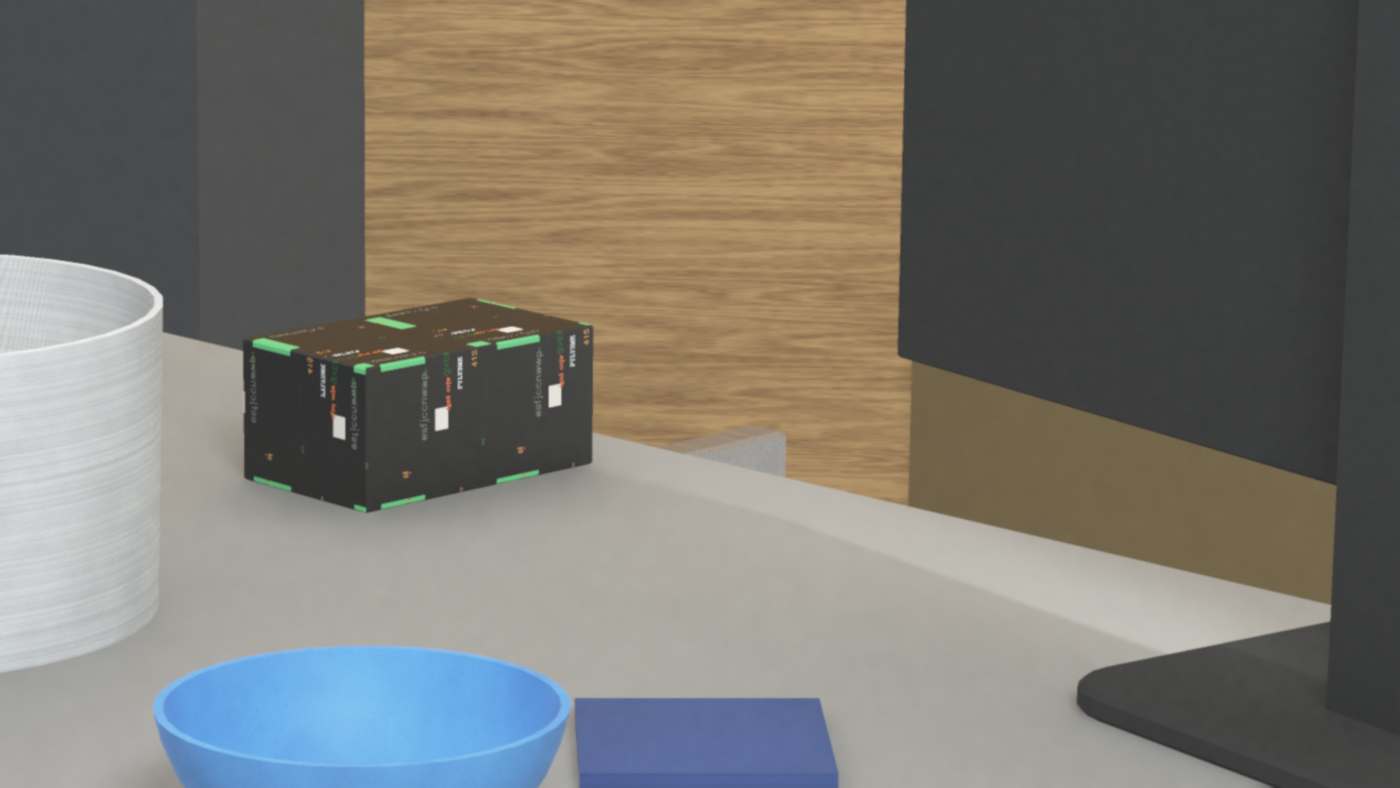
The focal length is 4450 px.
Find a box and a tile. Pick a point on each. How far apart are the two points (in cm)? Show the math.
Box: at (417, 403), depth: about 180.7 cm
Tile: at (703, 743), depth: about 148.0 cm
Offset in the image plane: about 16.1 cm
Depth offset = 180.7 - 148.0 = 32.7 cm
Straight-line distance = sqrt(offset in the image plane^2 + depth offset^2) = sqrt(16.1^2 + 32.7^2) = 36.4 cm
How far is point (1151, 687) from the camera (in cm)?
153.8
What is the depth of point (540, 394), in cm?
185.6
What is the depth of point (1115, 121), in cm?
160.8
